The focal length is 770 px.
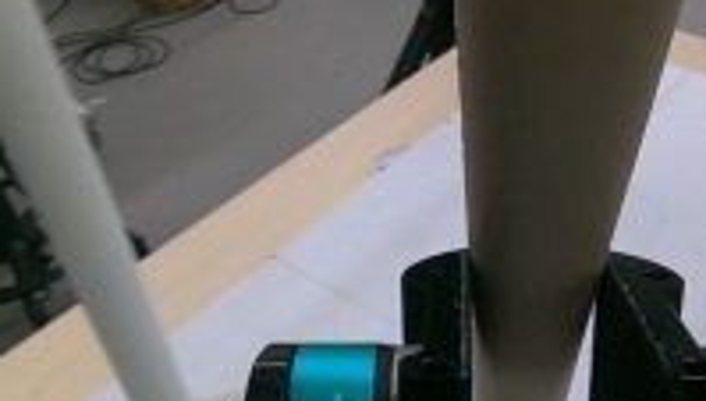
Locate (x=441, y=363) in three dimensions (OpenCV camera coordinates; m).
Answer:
(0.009, 0.017, 0.078)

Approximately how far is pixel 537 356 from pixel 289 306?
388 millimetres

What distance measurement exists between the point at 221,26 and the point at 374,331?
75.36 inches

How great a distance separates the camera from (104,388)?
1.475ft

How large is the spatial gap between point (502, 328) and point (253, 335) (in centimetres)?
38.1

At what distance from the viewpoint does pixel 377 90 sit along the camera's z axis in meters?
1.943

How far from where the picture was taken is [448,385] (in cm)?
7.5

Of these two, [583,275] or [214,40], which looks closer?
[583,275]

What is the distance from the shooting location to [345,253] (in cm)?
52.3

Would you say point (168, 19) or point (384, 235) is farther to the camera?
point (168, 19)

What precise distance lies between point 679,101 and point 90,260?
21.88 inches

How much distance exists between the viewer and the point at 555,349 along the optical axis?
0.109m

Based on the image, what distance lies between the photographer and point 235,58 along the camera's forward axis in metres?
2.119

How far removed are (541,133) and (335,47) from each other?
6.882ft

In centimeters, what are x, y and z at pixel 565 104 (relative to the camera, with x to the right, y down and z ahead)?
(2.1, -0.9, 7.4)

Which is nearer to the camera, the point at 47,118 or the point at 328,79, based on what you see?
the point at 47,118

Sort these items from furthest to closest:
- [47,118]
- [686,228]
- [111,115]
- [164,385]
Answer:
[111,115] → [686,228] → [164,385] → [47,118]

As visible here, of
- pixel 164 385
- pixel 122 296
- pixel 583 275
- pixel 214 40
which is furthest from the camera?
pixel 214 40

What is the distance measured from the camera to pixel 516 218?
86 millimetres

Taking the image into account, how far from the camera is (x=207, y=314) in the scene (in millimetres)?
491

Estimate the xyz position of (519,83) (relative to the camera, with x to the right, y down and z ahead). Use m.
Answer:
(0.016, -0.011, 0.074)

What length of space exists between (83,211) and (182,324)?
28.5 cm

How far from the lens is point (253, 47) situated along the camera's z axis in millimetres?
2159
